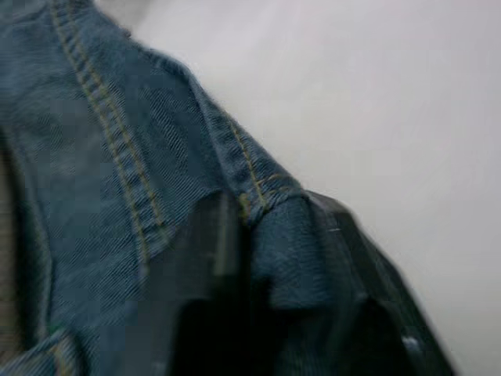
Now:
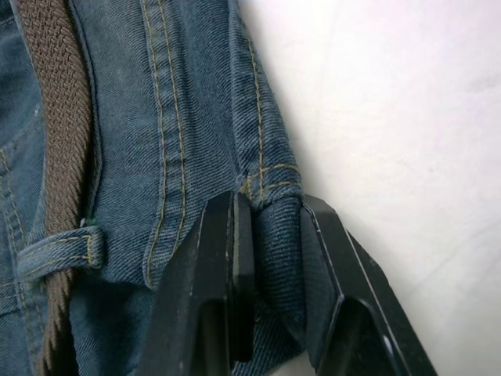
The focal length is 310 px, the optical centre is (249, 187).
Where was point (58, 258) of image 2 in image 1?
out of view
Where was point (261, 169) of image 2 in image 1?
moved
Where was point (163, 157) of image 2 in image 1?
moved
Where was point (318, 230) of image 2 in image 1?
on the gripper
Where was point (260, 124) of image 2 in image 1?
moved
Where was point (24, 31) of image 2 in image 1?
out of view
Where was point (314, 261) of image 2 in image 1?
on the gripper
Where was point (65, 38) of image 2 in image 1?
out of view
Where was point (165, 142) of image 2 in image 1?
moved
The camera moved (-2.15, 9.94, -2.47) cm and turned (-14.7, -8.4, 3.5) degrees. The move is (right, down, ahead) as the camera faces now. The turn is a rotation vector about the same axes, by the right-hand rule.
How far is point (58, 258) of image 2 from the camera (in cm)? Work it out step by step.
Match in image 1: out of view, so can't triangulate
Depth by eye ~ 9.8 cm
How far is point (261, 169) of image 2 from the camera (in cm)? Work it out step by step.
Match in image 1: it moved, so can't triangulate
Depth by eye ~ 8.6 cm
